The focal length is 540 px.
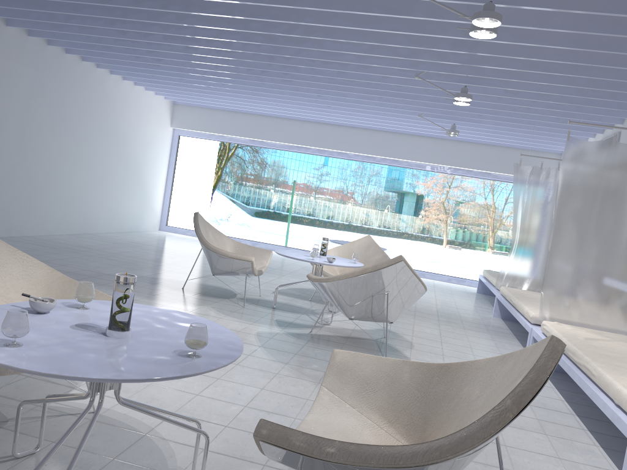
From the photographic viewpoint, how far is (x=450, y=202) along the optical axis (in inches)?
436

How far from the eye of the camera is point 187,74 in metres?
7.63

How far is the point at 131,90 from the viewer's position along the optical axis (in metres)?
8.90

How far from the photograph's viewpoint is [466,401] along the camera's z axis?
1759 millimetres

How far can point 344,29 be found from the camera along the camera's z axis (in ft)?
15.5

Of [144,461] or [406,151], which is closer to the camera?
[144,461]

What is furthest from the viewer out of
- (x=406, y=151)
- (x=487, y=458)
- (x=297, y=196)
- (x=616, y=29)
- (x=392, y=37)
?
(x=297, y=196)

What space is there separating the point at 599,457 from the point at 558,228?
6.81 feet

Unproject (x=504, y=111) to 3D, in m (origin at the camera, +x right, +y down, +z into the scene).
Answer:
(2.38, -1.54, 6.79)

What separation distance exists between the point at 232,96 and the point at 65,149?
261 centimetres

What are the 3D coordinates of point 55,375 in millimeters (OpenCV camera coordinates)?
(-602, 328, 1267)

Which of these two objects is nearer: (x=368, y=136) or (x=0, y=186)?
(x=0, y=186)

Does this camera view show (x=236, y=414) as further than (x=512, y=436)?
No

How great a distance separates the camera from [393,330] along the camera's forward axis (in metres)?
4.89

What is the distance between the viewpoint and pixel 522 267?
6507 millimetres

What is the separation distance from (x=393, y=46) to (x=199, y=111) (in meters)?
6.03

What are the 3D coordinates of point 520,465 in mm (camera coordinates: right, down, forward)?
(935, 1040, 2451)

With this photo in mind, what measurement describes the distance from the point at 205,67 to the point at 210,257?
3074 mm

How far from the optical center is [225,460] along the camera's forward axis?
2071 mm

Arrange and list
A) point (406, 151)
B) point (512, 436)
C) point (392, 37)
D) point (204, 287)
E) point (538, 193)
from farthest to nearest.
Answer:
1. point (406, 151)
2. point (538, 193)
3. point (204, 287)
4. point (392, 37)
5. point (512, 436)

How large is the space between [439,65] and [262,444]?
4.65 m

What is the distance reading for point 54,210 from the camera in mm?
7547

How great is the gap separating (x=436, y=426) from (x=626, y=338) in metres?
2.85
